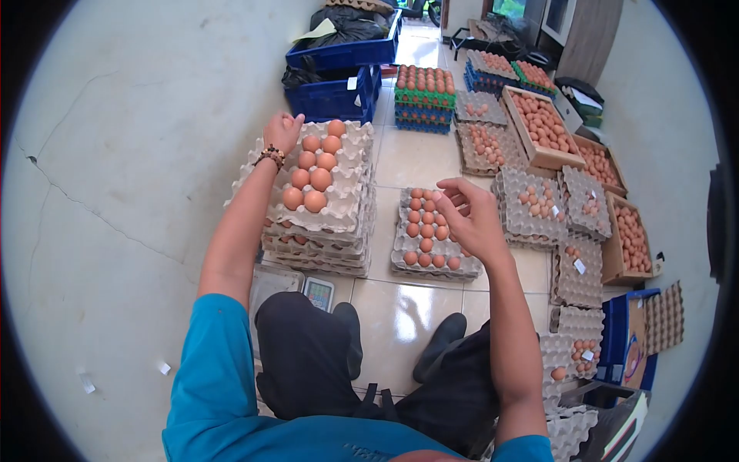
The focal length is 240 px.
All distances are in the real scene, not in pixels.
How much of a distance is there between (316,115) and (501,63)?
1192 millimetres

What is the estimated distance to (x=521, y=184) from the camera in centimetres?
78.5

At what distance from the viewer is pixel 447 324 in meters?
0.702

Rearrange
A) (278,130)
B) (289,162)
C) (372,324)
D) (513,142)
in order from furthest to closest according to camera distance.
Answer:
(513,142) > (372,324) > (289,162) > (278,130)

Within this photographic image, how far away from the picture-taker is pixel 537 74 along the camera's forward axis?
0.975m

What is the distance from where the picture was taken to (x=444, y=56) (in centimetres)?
159.6

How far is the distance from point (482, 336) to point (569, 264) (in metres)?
0.743

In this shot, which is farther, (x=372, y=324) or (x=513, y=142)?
(x=513, y=142)

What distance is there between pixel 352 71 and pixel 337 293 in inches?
34.38

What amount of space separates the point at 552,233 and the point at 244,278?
3.165 ft

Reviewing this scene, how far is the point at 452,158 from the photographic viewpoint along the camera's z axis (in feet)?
3.462

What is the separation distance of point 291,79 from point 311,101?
0.136 metres

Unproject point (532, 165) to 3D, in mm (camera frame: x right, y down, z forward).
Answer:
(774, -268, 864)

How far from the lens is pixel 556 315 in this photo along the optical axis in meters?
0.656

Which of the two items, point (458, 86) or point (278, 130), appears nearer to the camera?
point (278, 130)

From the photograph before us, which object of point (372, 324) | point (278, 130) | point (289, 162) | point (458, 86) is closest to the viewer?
point (278, 130)

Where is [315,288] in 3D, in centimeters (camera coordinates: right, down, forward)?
(-16.8, 22.2, 77.7)

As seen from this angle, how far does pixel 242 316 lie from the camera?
22.6 centimetres

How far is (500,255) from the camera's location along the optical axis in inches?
10.65

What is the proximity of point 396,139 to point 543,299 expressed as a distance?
3.325ft

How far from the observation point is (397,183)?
1.014m

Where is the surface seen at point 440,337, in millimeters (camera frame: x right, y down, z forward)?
(241, 361, 663)
